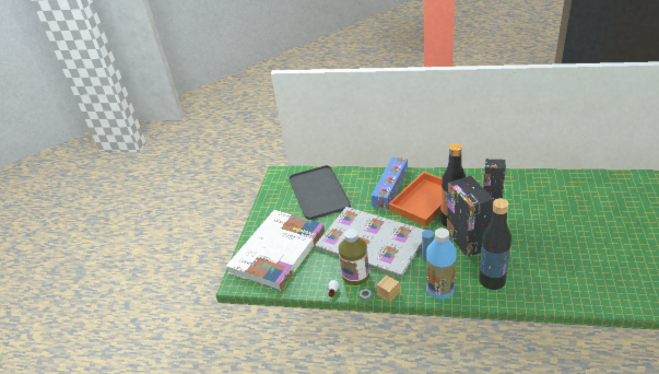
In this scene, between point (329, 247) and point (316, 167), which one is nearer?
point (329, 247)

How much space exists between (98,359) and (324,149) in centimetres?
130.6

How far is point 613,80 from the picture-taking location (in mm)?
1630

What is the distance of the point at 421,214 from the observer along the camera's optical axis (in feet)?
4.928

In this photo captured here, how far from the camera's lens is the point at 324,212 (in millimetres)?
1541

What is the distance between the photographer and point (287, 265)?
1378 mm

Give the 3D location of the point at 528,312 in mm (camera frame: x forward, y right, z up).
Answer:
(1221, 431, -271)

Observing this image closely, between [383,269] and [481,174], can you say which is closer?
[383,269]

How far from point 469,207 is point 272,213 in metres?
0.536

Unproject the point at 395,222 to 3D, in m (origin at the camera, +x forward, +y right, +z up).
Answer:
(1.474, 0.170, -0.093)

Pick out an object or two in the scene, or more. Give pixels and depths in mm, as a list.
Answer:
- tray (319, 193): 1623 mm
- bottle (440, 266): 1211 mm
- book (275, 249): 1425 mm

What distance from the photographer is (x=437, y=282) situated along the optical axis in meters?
1.245

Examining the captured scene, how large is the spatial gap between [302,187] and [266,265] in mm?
335

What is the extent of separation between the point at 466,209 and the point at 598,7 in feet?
4.297

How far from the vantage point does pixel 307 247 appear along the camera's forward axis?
1.429m

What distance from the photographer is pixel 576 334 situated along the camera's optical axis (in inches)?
85.19

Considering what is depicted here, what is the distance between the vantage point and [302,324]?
2.348m
